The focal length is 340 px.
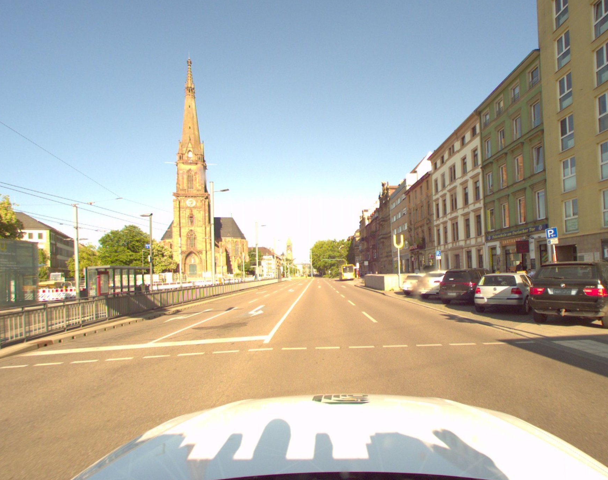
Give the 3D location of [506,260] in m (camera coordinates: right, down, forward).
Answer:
(18.06, 1.80, 28.62)

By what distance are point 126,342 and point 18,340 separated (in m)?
2.89

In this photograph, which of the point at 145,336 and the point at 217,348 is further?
the point at 145,336

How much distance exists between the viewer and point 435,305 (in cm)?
1482

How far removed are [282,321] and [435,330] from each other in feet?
15.8

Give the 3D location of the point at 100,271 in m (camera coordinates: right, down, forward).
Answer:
(-17.09, 2.75, 30.64)

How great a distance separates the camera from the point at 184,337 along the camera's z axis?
919 centimetres

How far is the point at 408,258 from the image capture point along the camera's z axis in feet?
197

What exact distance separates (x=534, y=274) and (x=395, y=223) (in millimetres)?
62015

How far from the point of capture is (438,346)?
651 centimetres

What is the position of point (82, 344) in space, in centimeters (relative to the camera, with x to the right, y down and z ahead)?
(-575, 274, 934)

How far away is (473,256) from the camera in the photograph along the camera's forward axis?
1359 inches

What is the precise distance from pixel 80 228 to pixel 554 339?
3126cm

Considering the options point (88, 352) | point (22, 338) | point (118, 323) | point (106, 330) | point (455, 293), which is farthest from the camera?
point (455, 293)

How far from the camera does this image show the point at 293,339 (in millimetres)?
7797

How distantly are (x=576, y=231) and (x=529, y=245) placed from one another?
170 inches

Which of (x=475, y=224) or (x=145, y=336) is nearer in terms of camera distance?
(x=145, y=336)

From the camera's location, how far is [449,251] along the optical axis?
41.0 meters

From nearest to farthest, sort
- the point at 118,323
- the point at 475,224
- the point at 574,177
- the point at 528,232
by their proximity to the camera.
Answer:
1. the point at 118,323
2. the point at 574,177
3. the point at 528,232
4. the point at 475,224

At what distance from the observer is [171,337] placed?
9.53m

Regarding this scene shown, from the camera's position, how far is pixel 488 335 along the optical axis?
24.5 ft

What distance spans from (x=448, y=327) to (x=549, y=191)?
65.6ft

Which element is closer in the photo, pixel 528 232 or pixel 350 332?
pixel 350 332
